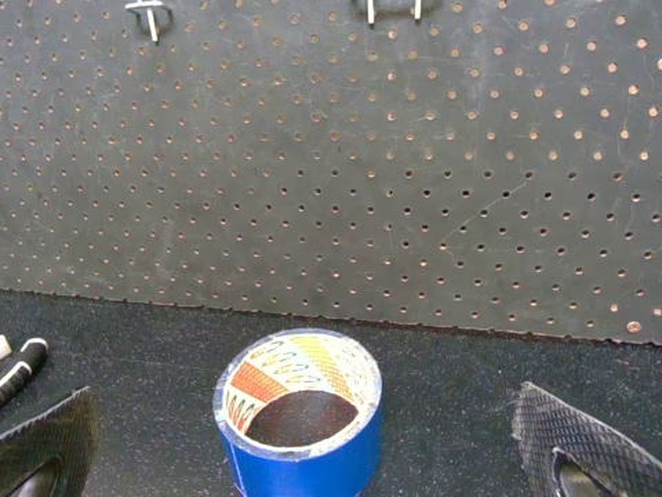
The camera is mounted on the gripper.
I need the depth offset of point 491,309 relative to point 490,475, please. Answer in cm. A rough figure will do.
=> 9 centimeters.
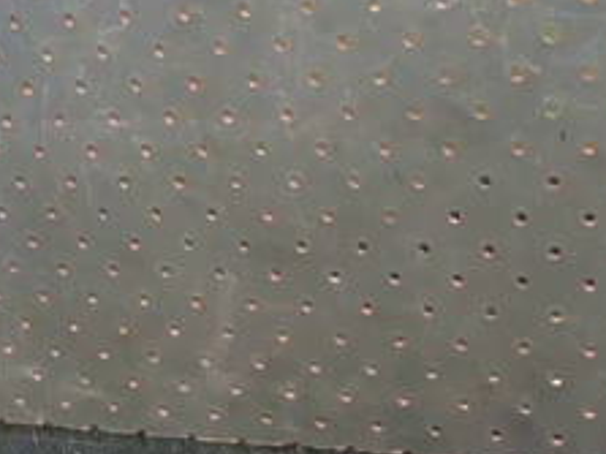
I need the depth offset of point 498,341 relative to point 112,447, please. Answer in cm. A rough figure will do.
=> -9 centimeters.
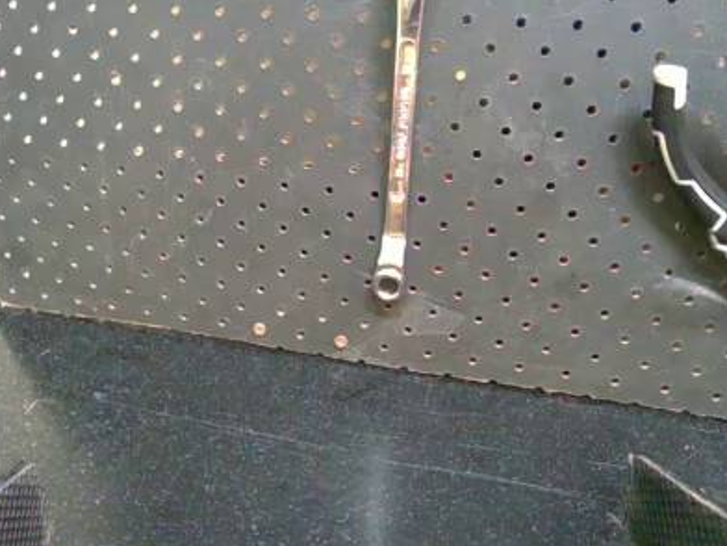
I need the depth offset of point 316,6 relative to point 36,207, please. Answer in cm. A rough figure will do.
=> -7 centimeters.
